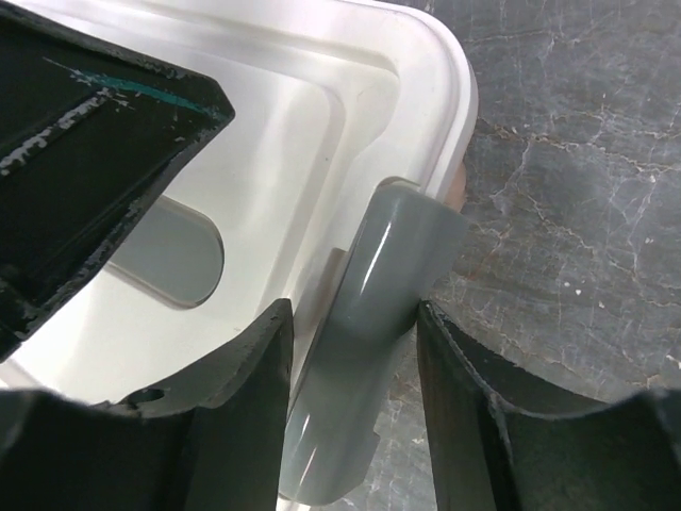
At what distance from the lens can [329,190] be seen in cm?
15.4

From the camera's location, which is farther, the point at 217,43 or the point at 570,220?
the point at 570,220

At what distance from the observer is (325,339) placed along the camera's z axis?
0.14 m

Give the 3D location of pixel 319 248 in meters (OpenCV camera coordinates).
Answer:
(-0.006, -0.002, 0.148)

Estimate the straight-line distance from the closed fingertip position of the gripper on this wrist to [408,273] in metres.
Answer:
0.02

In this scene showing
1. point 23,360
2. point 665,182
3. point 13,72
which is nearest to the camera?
point 13,72

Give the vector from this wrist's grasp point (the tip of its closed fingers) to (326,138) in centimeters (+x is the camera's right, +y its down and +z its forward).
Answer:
(-1.0, -5.5, 0.2)

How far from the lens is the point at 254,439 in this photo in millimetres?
86

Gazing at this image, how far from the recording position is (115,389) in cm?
18.2

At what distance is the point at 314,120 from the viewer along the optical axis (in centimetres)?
15.3

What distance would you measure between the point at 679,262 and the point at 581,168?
0.233 feet

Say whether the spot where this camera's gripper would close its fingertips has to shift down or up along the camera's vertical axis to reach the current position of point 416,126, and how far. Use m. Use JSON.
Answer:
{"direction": "up", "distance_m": 0.056}

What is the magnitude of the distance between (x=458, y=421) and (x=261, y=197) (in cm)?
10.6

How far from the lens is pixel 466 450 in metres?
0.07

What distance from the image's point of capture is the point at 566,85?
0.26 meters

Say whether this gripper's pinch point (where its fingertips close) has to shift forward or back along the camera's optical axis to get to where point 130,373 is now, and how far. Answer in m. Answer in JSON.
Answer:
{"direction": "forward", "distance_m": 0.030}

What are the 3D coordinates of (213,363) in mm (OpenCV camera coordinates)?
(-25, 22, 93)

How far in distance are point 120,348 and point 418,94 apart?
145mm

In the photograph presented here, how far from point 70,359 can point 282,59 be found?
149mm

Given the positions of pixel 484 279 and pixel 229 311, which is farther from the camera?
pixel 484 279

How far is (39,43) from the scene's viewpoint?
0.10 meters

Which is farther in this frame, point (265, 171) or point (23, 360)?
point (23, 360)

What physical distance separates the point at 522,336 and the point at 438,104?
175 mm

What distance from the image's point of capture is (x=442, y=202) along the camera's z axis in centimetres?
14.2

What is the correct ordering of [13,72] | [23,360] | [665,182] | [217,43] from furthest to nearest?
[665,182] > [23,360] > [217,43] > [13,72]

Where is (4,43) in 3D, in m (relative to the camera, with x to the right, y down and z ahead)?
(-0.064, -0.040, 0.090)

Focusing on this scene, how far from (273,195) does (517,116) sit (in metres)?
0.18
